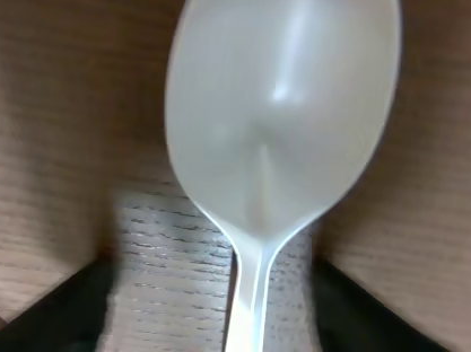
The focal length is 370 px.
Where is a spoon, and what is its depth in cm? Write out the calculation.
Pixel: (285, 62)
Edge pixels: (168, 148), (373, 148)
Size in the image = 373 − 168 = 205 px
Real size ≈ 3.8 cm
Depth = focal length × real size ÷ size in the image = 370 × 3.8 ÷ 205 = 6.9 cm
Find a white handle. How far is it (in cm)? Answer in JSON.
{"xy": [252, 296], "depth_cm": 9.2}
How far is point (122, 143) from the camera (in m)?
0.078
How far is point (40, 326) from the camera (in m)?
0.061
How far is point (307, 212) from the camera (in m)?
0.074
